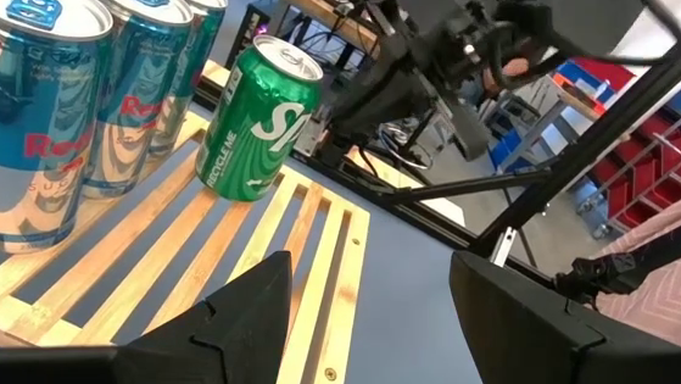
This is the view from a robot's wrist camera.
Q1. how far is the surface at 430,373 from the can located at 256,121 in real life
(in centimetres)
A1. ~45 cm

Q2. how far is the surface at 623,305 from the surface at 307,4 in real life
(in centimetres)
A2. ~227 cm

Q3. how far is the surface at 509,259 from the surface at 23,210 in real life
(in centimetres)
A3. ~84 cm

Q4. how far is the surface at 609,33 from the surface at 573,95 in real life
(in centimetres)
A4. ~383 cm

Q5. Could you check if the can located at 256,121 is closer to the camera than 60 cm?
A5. yes

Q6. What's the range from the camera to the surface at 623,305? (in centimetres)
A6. ~216 cm

